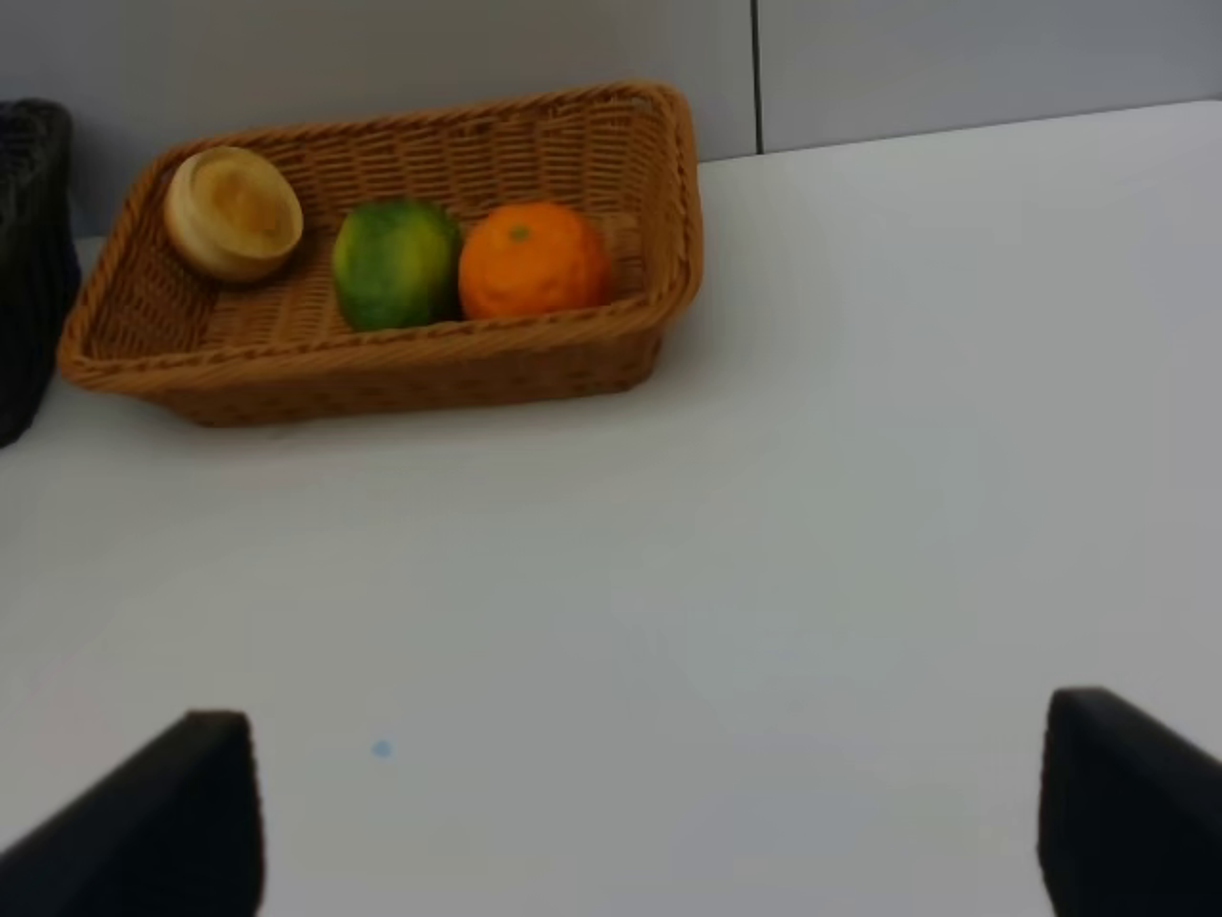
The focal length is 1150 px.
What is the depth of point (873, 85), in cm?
64.2
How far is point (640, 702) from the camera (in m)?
0.439
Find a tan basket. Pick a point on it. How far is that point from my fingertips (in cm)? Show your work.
Where the fingertips would meet: at (652, 760), depth: about 12.0 cm
Tan basket: at (384, 373), depth: about 52.7 cm
Forward = object depth - fingertip depth = 52.7 - 12.0 = 40.7 cm
Right of the fingertips: about -10.7 cm
Down from the fingertips: about -7.3 cm
Total distance = sqrt(forward^2 + right^2 + down^2) = sqrt(40.7^2 + (-10.7)^2 + (-7.3)^2) = 42.7 cm
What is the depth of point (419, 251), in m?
0.542
